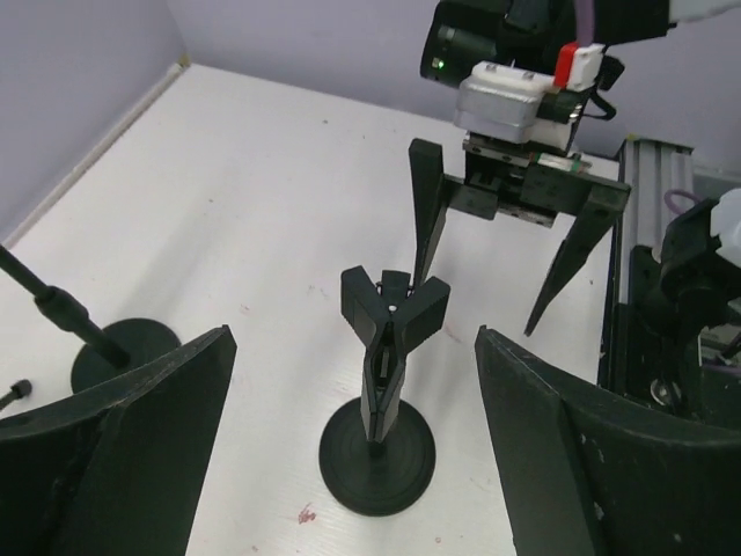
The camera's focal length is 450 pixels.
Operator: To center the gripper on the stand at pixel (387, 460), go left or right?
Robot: right
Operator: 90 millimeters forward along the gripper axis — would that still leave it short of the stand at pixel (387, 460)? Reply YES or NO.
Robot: NO
